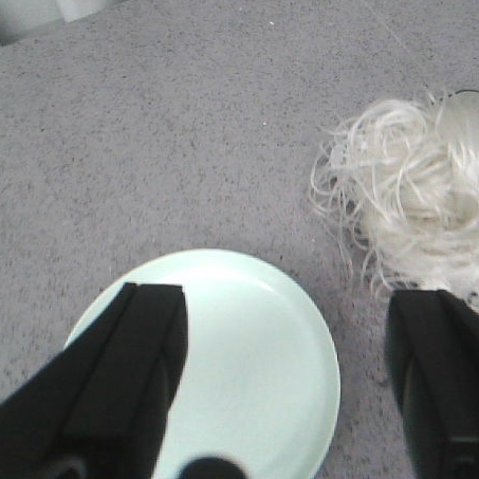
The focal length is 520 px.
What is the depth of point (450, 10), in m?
0.528
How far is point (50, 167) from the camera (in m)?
0.436
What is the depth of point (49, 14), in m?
0.520
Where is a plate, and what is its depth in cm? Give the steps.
Location: (255, 405)
Endpoints: (203, 250), (203, 456)
Size in pixels = 456 − 250 = 206 px
True size ≈ 13.4 cm
Depth = focal length × true size ÷ size in pixels = 520 × 13.4 ÷ 206 = 33.8 cm
